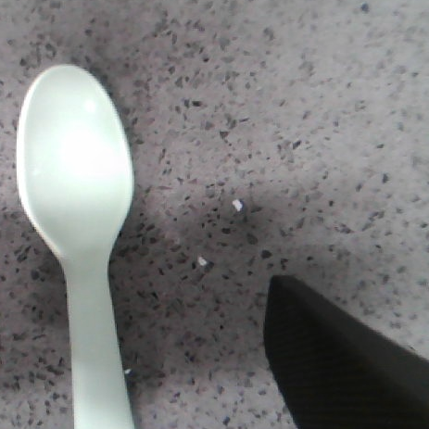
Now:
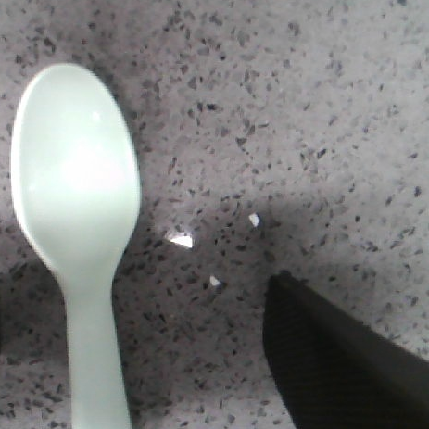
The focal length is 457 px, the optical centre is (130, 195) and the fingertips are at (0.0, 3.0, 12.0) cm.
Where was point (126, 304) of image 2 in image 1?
[122, 283]
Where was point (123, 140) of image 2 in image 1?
[117, 133]
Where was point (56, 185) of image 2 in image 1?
[57, 174]
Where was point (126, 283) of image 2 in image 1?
[121, 264]
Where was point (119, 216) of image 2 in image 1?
[115, 202]
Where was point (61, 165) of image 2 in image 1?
[62, 155]
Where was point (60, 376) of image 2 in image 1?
[62, 351]
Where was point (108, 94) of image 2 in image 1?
[104, 92]
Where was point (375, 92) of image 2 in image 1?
[344, 89]
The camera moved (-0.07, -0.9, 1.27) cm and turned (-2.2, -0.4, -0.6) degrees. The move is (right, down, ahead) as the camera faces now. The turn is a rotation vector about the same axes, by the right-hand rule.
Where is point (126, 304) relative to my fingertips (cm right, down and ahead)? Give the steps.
Same point in image 1: (122, 283)
Lens distortion: small
With the camera's turn undone = (122, 283) rotated by (2.2, 0.4, 0.6) degrees = (124, 265)
Disparity in y = 265 - 304 = -39 px
Pixels from centre = 265 - 195 = 70 px
Depth = (focal length * move down - pixels from centre * move ahead) / disparity = (457 * (-0.9) - 70 * 1.27) / (-39) = (-411.3 - 88.9) / (-39) = -500.2 / (-39) = 12.8 cm
Right of the camera = (x - centre x) * depth / focal length = (126 - 130) * 12.8 / 457 = -0.1 cm
Down from the camera = (y - centre y) * depth / focal length = (304 - 195) * 12.8 / 457 = 3.1 cm
From the fingertips = (right, down, depth) - fingertips = (-0.1, 3.1, 12.8) - (0.0, 3.0, 12.0) = (-0.1, 0.1, 0.8) cm
Is that point where the fingertips would close? maybe
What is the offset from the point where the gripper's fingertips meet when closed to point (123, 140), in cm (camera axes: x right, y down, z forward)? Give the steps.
Same point in image 1: (117, 133)
Lens distortion: small
With the camera's turn undone = (117, 133) rotated by (2.2, 0.4, 0.6) degrees = (121, 115)
Disparity in y = 115 - 140 = -25 px
Pixels from centre = 115 - 195 = -80 px
Depth = (focal length * move down - pixels from centre * move ahead) / disparity = (457 * (-0.9) - (-80) * 1.27) / (-25) = (-411.3 - (-101.6)) / (-25) = -309.7 / (-25) = 12.4 cm
Right of the camera = (x - centre x) * depth / focal length = (123 - 130) * 12.4 / 457 = -0.2 cm
Down from the camera = (y - centre y) * depth / focal length = (140 - 195) * 12.4 / 457 = -1.5 cm
From the fingertips = (right, down, depth) - fingertips = (-0.2, -1.5, 12.4) - (0.0, 3.0, 12.0) = (-0.2, -4.5, 0.4) cm
Is that point where the fingertips would close? no
